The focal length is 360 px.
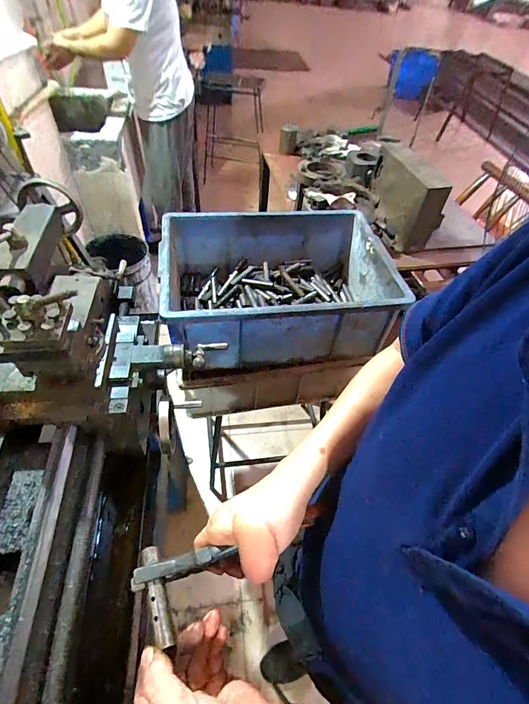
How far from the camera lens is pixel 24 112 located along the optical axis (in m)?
1.25

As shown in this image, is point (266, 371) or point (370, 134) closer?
point (266, 371)

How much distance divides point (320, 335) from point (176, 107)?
1.51 meters

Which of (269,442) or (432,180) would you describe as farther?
(269,442)

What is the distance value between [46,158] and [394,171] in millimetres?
1311

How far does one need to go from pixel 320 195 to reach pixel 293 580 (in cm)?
97.3

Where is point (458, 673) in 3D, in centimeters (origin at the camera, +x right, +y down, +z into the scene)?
(10.6, 17.5, 18.3)

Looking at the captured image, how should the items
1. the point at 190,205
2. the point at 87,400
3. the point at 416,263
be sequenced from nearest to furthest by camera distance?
the point at 87,400
the point at 416,263
the point at 190,205

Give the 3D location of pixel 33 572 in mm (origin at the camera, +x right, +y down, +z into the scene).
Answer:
(-260, 249, 392)

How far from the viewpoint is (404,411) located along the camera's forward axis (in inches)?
10.39

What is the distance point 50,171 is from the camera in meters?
1.48

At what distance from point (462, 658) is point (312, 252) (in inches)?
35.61

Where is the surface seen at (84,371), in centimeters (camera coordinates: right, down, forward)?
(-24.9, 2.9, 50.0)

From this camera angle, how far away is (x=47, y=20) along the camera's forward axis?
6.723 ft

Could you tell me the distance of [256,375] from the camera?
2.695 ft

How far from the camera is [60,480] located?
46.5 cm

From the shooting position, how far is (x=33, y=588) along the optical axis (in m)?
0.38

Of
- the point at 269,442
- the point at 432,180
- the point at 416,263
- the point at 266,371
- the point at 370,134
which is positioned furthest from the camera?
the point at 370,134

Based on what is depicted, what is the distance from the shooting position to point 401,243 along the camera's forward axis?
1.30 meters

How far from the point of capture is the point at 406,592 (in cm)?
21.9

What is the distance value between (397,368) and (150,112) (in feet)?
6.04

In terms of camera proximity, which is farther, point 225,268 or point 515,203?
point 515,203

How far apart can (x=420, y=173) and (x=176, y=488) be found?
1374mm
